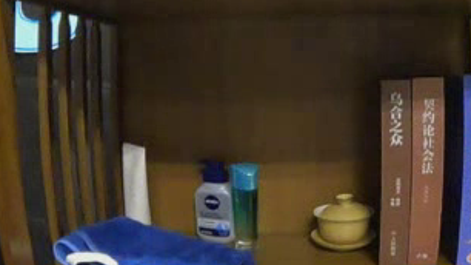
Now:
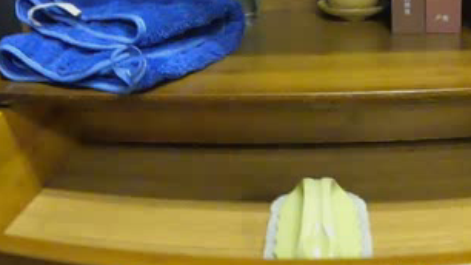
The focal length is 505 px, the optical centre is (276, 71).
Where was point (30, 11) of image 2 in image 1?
[70, 258]
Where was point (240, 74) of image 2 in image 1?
out of view
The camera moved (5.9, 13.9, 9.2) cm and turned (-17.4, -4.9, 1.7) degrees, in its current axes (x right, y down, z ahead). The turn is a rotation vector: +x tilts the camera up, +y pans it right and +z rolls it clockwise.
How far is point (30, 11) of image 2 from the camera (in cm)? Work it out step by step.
Same point in image 1: (70, 258)
Lens distortion: too large to triangulate
Depth ~ 43.3 cm
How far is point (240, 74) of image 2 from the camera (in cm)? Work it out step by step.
Same point in image 1: out of view, so can't triangulate
Depth ~ 41.1 cm
